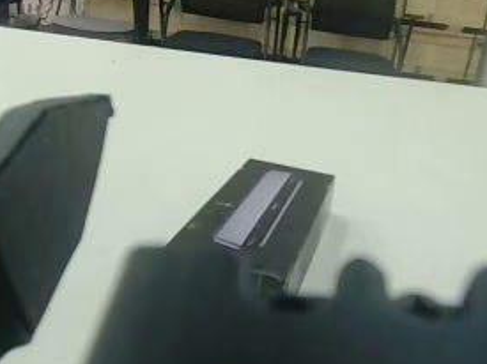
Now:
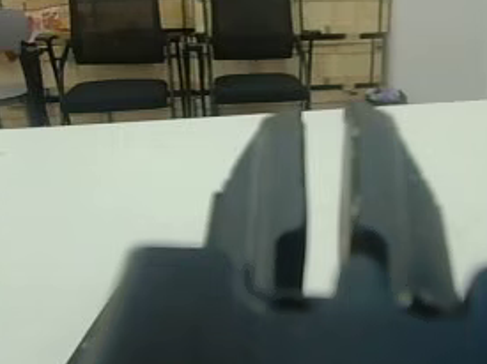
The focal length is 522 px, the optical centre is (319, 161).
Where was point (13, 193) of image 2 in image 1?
[121, 96]
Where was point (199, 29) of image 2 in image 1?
out of view
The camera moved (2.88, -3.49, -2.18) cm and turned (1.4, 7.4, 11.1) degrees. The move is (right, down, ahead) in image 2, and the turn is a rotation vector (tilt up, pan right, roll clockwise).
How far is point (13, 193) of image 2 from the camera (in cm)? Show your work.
Same point in image 1: (121, 96)
Lens distortion: small
With the camera's turn undone = (121, 96) rotated by (-1.4, -7.4, -11.1) degrees = (32, 154)
Parallax in y = 154 - 193 = -39 px
Pixels from centre = 154 - 161 = -7 px
Depth = (focal length * move down - pixels from centre * move ahead) / parallax = (522 * (-3.49) - (-7) * (-2.18)) / (-39) = (-1821.78 - 15.26) / (-39) = -1837.04 / (-39) = 47.1 cm
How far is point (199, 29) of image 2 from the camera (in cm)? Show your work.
Same point in image 1: out of view, so can't triangulate
Estimated depth: about 268.8 cm
